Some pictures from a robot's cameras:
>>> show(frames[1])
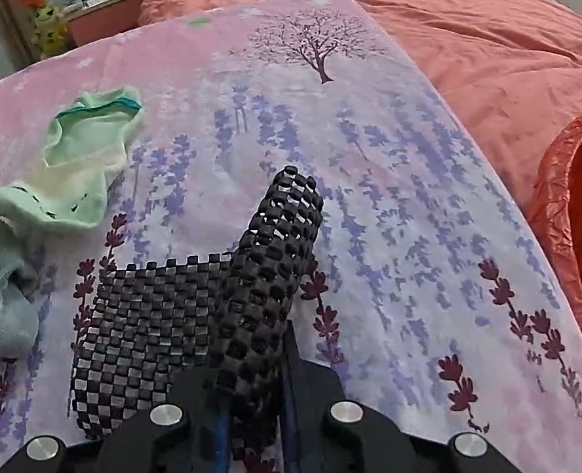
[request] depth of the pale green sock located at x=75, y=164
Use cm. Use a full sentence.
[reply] Judging by eye, the pale green sock located at x=75, y=164 is 18.6 centimeters from the camera.
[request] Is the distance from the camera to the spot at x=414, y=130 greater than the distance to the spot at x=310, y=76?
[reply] no
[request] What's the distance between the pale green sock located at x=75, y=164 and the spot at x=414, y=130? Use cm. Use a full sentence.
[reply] Measured point to point, the pale green sock located at x=75, y=164 and the spot at x=414, y=130 are 17.4 centimeters apart.
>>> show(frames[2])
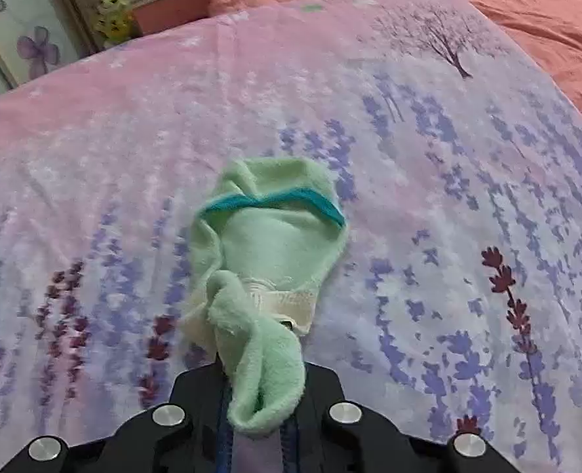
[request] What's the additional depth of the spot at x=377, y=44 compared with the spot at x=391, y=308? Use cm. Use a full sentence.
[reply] Depth-wise, the spot at x=377, y=44 exceeds the spot at x=391, y=308 by 11.9 centimeters.
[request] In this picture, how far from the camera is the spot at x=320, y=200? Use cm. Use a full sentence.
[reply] The image puts the spot at x=320, y=200 at a depth of 15.2 centimeters.
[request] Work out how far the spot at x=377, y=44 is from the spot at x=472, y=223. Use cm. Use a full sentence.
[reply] The distance of the spot at x=377, y=44 from the spot at x=472, y=223 is about 16.3 centimeters.
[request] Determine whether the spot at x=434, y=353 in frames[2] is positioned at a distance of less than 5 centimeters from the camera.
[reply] no
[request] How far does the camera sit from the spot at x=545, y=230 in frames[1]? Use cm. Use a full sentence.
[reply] Relative to the camera, the spot at x=545, y=230 in frames[1] sits at a depth of 16.0 centimeters.
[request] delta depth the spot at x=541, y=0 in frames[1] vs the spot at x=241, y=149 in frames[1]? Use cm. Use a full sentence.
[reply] Taking the spot at x=241, y=149 in frames[1] as the reference, the spot at x=541, y=0 in frames[1] is farther away by 79.9 centimeters.
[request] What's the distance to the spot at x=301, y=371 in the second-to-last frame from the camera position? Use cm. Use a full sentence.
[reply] The scene depth at the spot at x=301, y=371 in the second-to-last frame is 9.3 centimeters.
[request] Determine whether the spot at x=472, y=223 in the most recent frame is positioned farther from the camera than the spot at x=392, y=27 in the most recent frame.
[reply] no
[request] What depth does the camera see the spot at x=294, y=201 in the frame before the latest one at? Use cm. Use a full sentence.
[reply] The spot at x=294, y=201 in the frame before the latest one has a depth from the camera of 12.2 centimeters.
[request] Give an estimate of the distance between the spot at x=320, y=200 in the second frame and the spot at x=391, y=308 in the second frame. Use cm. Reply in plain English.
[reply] Straight-line distance, the spot at x=320, y=200 in the second frame to the spot at x=391, y=308 in the second frame: 4.9 centimeters.
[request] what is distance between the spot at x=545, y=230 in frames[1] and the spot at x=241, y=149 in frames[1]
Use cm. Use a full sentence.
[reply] A straight line from the spot at x=545, y=230 in frames[1] to the spot at x=241, y=149 in frames[1] would be 15.1 centimeters long.
